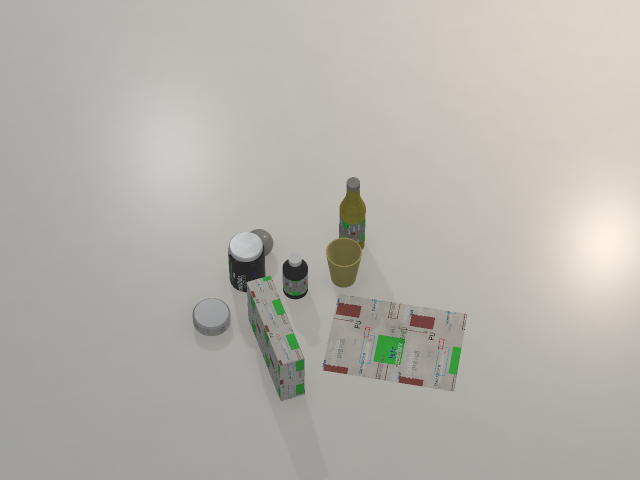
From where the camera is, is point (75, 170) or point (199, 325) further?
point (75, 170)

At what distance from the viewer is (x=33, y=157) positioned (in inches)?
182.07

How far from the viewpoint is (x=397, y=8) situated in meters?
4.916

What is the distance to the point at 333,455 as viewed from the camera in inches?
162.97

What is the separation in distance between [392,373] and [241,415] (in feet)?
1.148

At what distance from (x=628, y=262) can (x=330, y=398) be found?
783mm

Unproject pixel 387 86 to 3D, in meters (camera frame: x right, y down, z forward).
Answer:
(0.167, -0.380, 4.760)

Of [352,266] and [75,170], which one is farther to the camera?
[75,170]

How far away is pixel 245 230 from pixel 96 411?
58.6 cm

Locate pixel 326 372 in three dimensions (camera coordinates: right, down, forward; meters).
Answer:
(0.014, 0.294, 4.264)

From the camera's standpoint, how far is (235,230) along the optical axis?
4496 millimetres

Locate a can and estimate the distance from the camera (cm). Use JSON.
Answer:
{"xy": [211, 317], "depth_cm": 430.9}

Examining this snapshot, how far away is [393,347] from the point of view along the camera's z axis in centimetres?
430.4

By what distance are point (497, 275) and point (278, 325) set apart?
572mm

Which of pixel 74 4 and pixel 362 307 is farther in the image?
pixel 74 4

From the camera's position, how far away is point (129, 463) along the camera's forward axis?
4127 millimetres

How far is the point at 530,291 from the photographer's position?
4395 mm

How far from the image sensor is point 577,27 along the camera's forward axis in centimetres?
487.8
